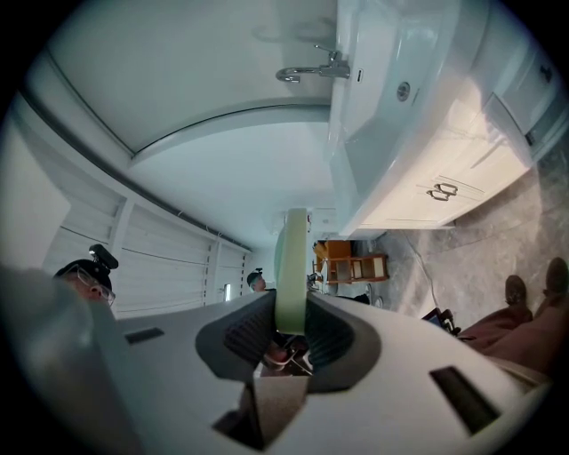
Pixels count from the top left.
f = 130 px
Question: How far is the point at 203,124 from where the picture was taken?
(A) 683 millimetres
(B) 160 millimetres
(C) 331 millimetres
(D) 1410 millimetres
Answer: A

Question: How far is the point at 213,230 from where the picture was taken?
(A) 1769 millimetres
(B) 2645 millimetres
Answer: B

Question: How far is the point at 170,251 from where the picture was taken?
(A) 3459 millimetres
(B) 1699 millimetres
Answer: B

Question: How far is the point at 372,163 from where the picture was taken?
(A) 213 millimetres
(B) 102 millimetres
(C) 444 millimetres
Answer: C

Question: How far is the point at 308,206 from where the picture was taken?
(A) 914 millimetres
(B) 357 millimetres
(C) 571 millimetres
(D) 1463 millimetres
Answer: D

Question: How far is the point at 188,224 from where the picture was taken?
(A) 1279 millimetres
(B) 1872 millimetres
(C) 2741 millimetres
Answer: B

